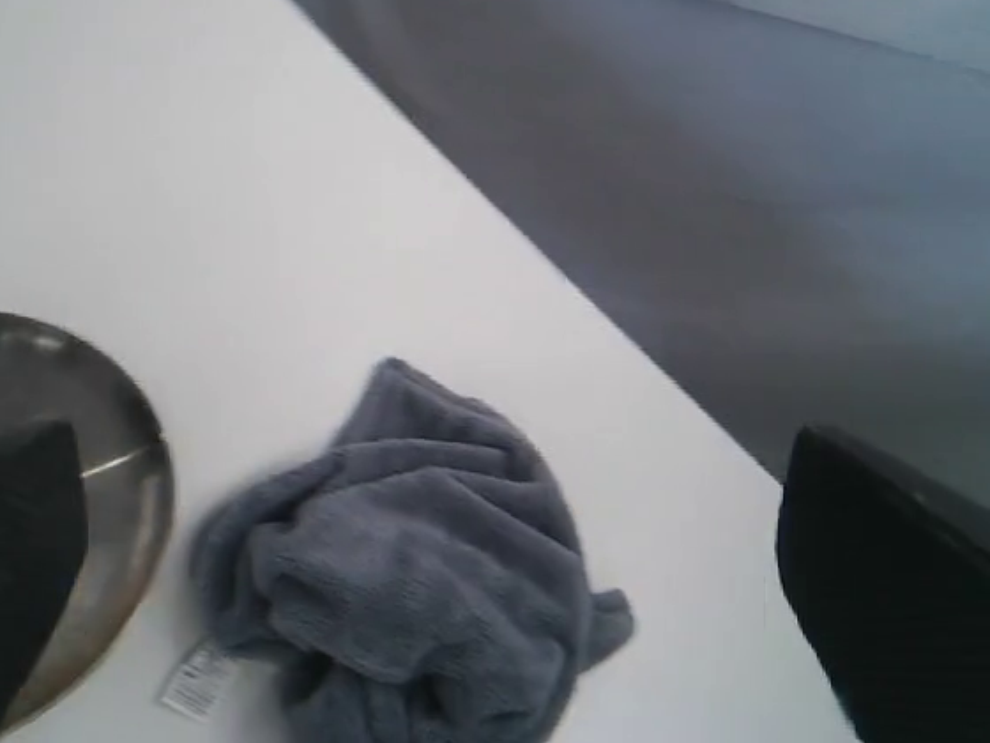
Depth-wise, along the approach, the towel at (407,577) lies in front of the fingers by 11.4 in.
